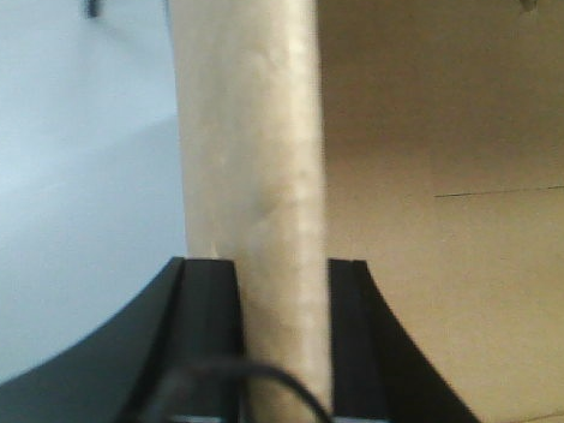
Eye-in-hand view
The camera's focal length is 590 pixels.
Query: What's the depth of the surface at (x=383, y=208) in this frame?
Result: Its depth is about 348 millimeters.
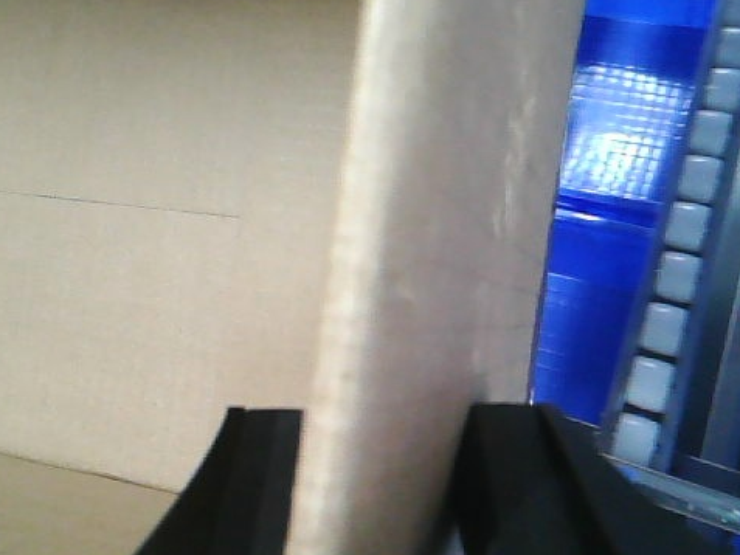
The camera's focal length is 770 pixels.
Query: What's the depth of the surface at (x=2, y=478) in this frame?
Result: Its depth is about 358 millimeters.
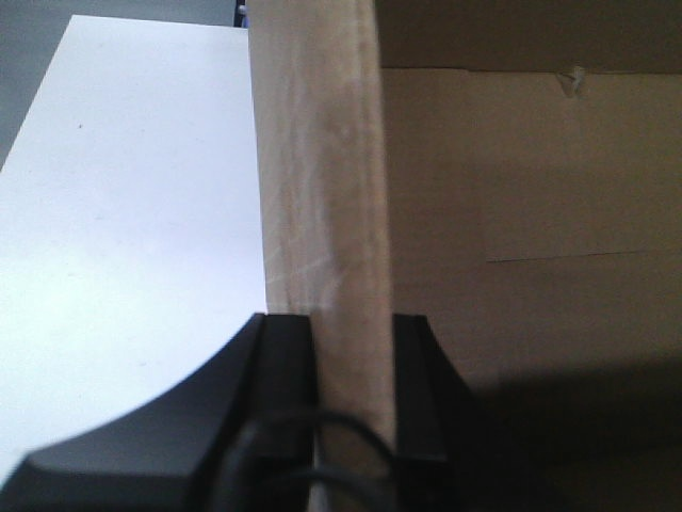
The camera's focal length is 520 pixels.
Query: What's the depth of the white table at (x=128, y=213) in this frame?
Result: Its depth is about 566 millimeters.
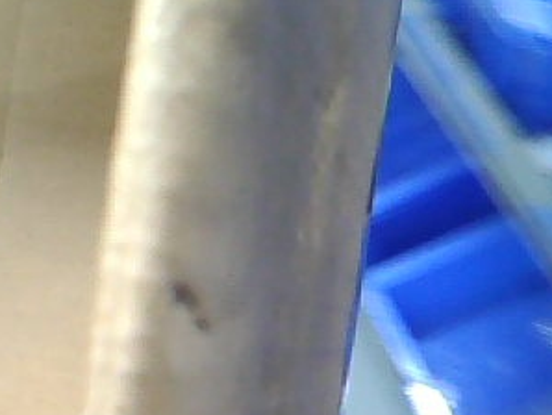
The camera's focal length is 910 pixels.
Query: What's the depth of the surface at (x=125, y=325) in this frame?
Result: Its depth is about 73 millimeters.
